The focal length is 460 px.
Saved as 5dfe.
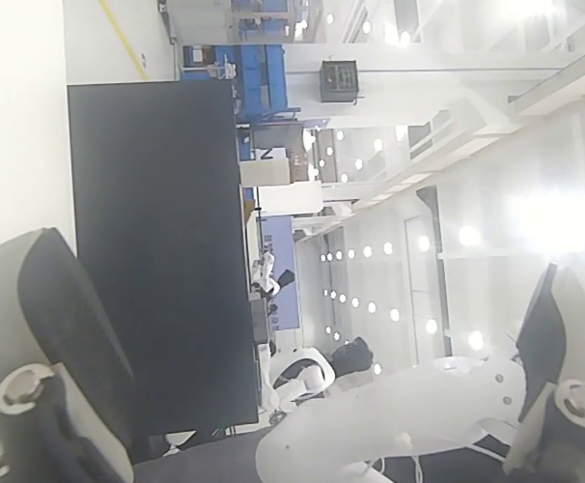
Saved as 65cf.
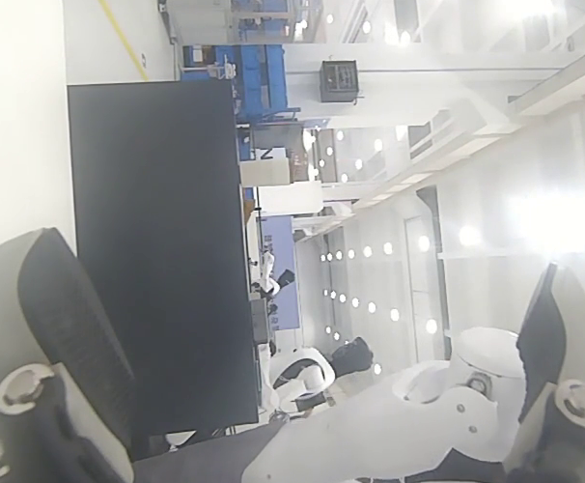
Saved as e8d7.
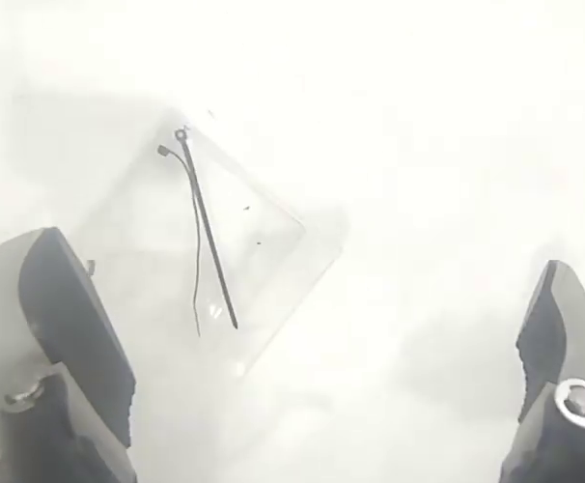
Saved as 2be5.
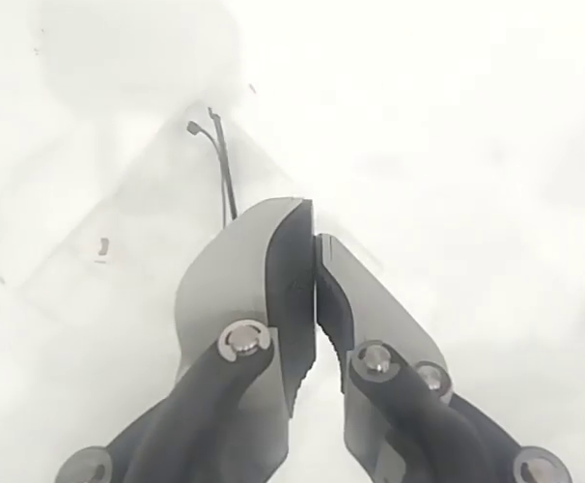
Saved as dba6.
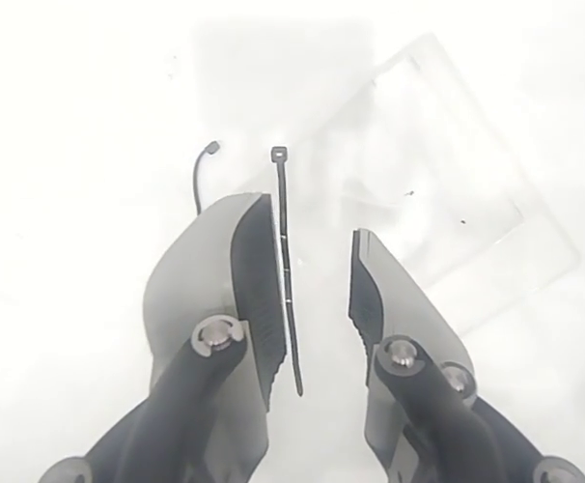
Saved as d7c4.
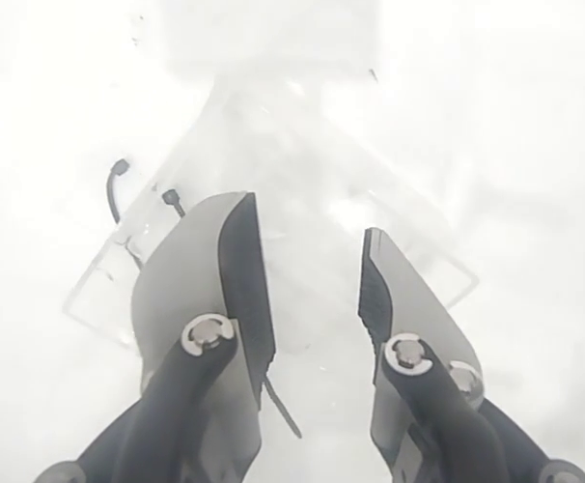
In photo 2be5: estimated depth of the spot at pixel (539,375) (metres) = 0.27
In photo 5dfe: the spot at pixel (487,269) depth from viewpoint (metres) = 6.36
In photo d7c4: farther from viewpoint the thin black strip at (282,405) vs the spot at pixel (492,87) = thin black strip at (282,405)
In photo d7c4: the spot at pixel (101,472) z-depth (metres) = 0.07
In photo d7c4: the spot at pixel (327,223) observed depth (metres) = 0.17
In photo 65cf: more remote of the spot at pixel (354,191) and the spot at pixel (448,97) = spot at pixel (354,191)
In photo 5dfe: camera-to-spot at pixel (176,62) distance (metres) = 6.20
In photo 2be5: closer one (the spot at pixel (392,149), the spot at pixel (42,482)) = spot at pixel (392,149)
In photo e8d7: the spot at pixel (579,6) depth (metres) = 0.25
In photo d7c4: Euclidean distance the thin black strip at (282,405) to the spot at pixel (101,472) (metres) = 0.15
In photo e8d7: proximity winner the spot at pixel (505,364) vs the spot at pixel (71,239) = spot at pixel (71,239)
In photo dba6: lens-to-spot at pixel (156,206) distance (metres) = 0.20
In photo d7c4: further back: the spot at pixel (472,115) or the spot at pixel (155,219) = spot at pixel (155,219)
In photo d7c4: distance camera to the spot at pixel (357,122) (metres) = 0.16
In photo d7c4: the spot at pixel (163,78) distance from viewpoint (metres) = 0.16
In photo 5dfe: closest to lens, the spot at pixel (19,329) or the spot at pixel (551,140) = spot at pixel (19,329)
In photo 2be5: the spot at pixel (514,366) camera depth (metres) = 0.26
